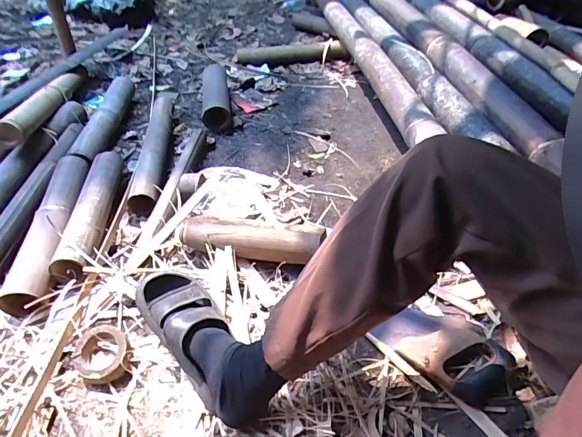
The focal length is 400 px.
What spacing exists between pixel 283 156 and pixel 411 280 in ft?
2.325

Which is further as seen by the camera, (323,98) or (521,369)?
(323,98)

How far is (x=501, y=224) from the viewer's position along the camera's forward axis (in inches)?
16.07

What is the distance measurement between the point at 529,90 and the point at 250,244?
76.6 centimetres

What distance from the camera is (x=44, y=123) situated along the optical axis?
1.116 meters

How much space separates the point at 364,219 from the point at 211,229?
15.61 inches

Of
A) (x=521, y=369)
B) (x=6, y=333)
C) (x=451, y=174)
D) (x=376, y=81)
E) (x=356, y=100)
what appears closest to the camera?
(x=451, y=174)

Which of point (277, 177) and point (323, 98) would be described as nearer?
point (277, 177)

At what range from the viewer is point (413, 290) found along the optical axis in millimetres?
480

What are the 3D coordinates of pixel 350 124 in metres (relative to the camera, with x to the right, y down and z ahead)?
(0.175, -0.276, 1.191)

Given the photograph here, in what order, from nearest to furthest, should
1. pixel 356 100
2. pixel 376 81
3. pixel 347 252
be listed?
pixel 347 252 → pixel 376 81 → pixel 356 100

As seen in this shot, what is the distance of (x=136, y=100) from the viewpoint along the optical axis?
4.585 feet

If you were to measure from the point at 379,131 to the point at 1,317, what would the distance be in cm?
98.5

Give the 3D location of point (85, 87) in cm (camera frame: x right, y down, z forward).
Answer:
(-75.0, -47.6, 147.5)

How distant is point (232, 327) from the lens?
69.8cm

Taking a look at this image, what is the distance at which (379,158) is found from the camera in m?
1.062

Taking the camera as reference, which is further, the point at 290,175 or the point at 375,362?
the point at 290,175

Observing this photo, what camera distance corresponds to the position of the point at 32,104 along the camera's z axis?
110.8 centimetres

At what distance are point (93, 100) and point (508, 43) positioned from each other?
1.351 metres

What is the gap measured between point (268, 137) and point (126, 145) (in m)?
0.423

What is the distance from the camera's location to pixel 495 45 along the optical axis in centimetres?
112.9

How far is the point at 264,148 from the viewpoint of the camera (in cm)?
113.5

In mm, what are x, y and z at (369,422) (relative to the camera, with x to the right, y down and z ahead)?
(116, 299, 593)
